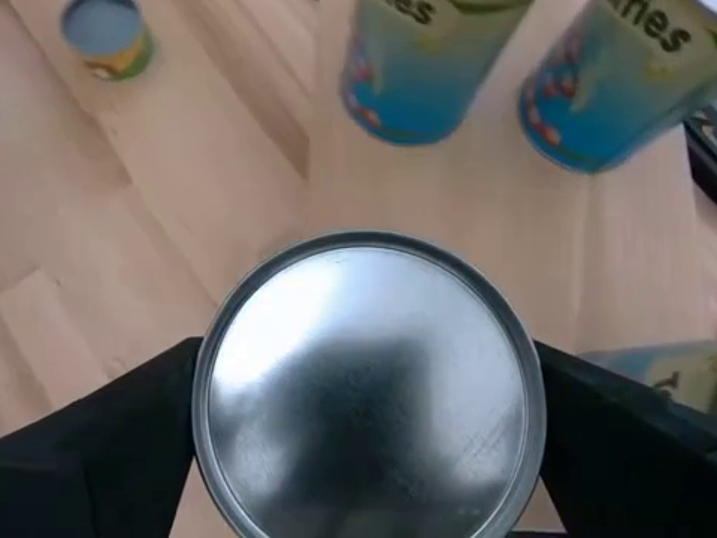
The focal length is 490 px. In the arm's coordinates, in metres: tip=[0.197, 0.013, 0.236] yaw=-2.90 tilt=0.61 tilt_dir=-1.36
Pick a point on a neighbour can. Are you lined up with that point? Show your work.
Neighbour can: at (105, 30)
Going straight down, the gripper lands at: (365, 356)
Gap right in the image ≈ -0.178 m
Gap up in the image ≈ 0.272 m
Image right, in the arm's axes = (cos(yaw), sin(yaw)) = (cos(-2.90), sin(-2.90)) = (-0.971, -0.239)
Image up, in the arm's axes = (-sin(yaw), cos(yaw)) = (0.239, -0.971)
Move = gap right * image right + gap up * image up = -0.178 * (-0.971, -0.239) + 0.272 * (0.239, -0.971) = (0.238, -0.222) m
Goal = tip + move = (0.197, 0.013) + (0.238, -0.222) = (0.435, -0.209) m
Distance to move = sqrt(0.238^2 + (-0.222)^2) = 0.325 m
Lined up (within 0.02 m)? 0.325 >= 0.02, so no
